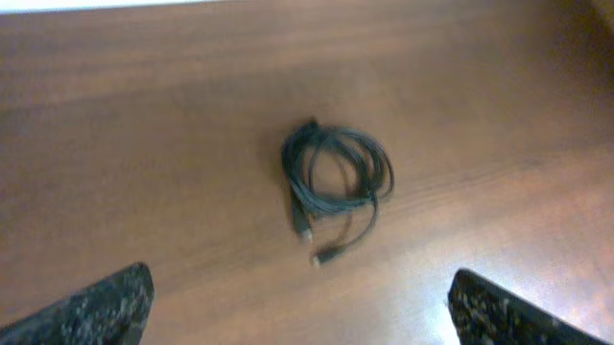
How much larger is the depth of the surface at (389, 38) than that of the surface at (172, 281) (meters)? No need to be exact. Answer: Around 0.20 meters
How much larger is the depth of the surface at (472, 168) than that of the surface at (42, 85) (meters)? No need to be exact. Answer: Around 0.12 meters
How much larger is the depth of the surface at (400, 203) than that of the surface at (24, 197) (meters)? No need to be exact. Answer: Around 0.11 meters
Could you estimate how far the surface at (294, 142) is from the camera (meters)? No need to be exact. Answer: Around 0.44 meters
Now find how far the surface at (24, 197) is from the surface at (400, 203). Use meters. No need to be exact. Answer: Around 0.48 meters
